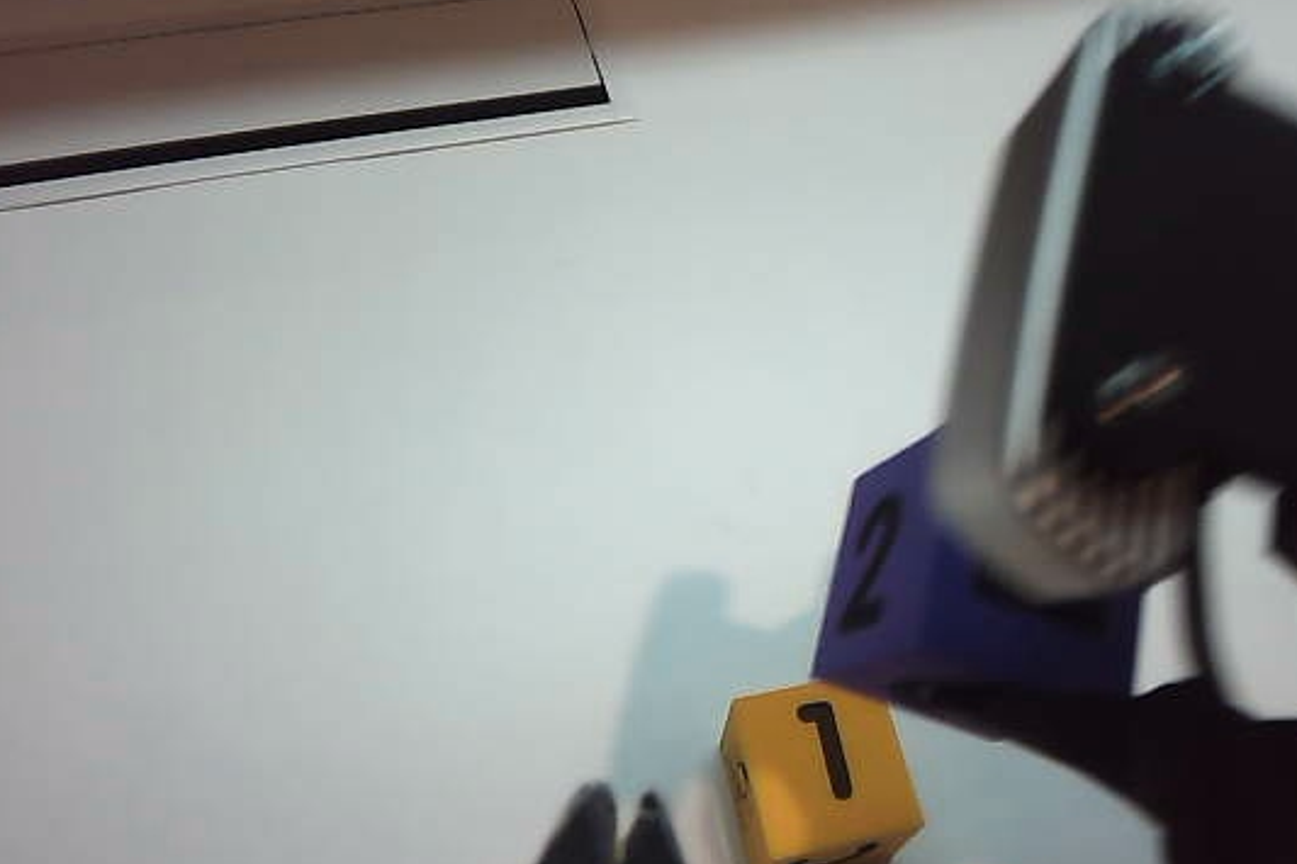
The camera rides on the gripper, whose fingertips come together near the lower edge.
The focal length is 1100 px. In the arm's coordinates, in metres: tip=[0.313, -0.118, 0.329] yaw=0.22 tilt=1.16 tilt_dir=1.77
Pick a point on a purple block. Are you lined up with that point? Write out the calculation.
Purple block: pixel (942, 599)
Going straight down, the gripper lands: below the image
Error right in the image ≈ 0.060 m
Error up in the image ≈ 0.082 m
Image right, in the arm's axes = (cos(yaw), sin(yaw)) = (cos(0.22), sin(0.22)) = (0.976, 0.218)
Image up, in the arm's axes = (-sin(yaw), cos(yaw)) = (-0.218, 0.976)
Move = error right · image right + error up · image up = 0.060 · (0.976, 0.218) + 0.082 · (-0.218, 0.976) = (0.041, 0.093) m
Goal = tip + move = (0.313, -0.118) + (0.041, 0.093) = (0.354, -0.025) m
Distance to move = √(0.041² + 0.093²) = 0.102 m
Lined up (within 0.02 m)? 0.102 ≥ 0.02, so no
